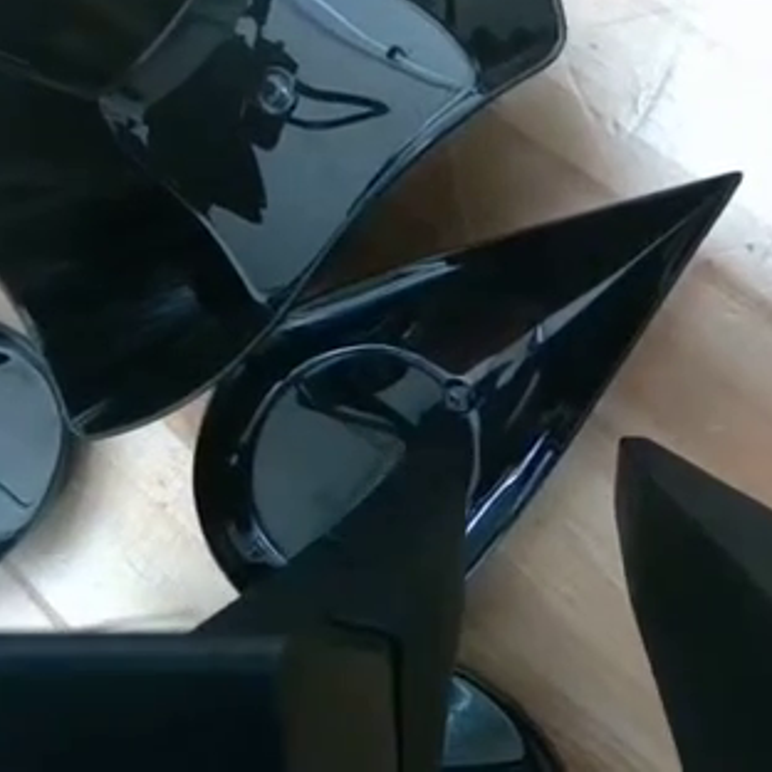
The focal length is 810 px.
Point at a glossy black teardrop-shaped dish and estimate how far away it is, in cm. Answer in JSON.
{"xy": [483, 337], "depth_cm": 10.6}
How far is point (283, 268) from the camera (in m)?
0.135
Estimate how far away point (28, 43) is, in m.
0.134
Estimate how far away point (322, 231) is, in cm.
13.3
